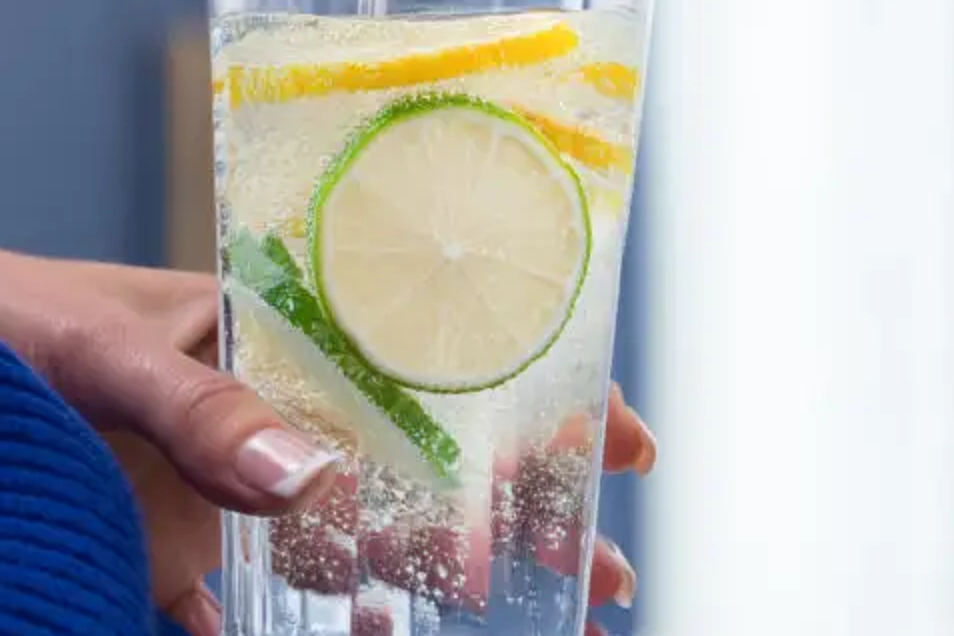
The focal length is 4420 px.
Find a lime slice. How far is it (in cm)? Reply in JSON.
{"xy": [449, 243], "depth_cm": 73.6}
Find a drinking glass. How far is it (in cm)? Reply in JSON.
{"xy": [425, 279], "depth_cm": 73.7}
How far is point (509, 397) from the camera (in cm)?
74.7
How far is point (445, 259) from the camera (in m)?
0.736
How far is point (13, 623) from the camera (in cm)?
75.5
